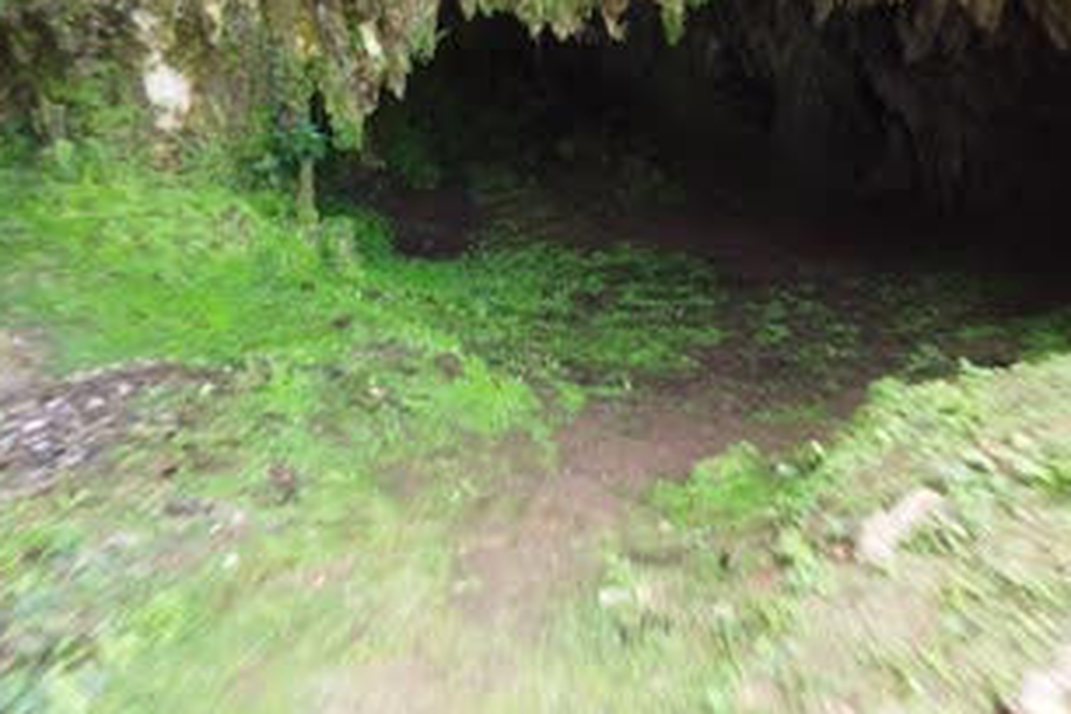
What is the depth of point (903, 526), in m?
3.09
